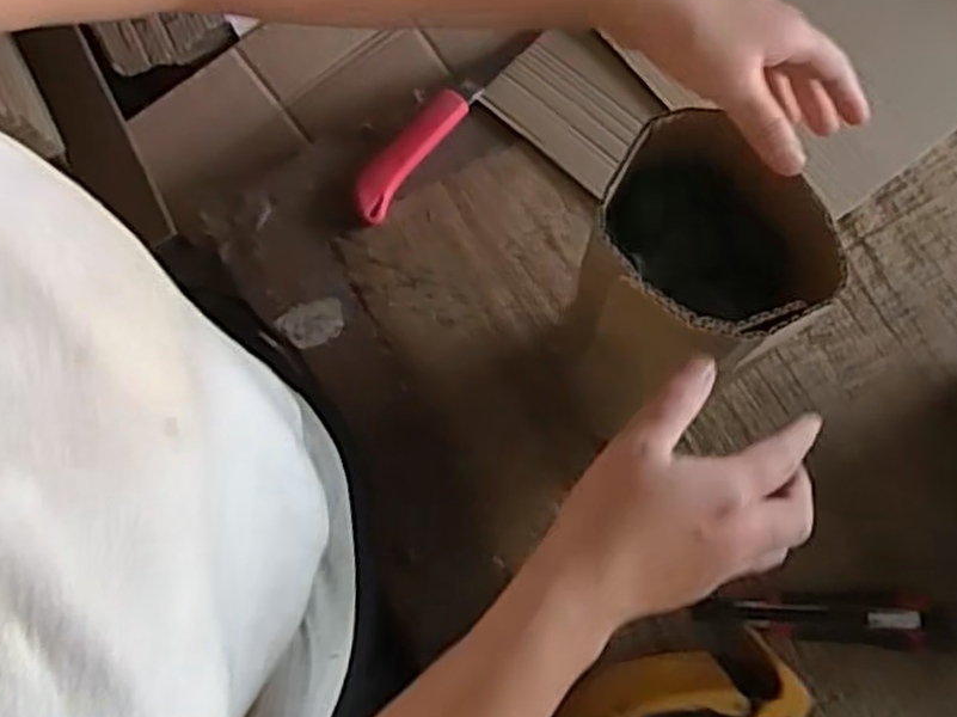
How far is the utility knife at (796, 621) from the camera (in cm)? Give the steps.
Opposite edges: (694, 608), (929, 631)
Physical size across the line of sight ≈ 17.9 cm
Size in the image = √((929 − 694)² + (631 − 608)²) = 236 px
Focal length ≈ 890 px
Depth = focal length × physical size ÷ size in the image = 890 × 17.9 ÷ 236 = 67.5 cm
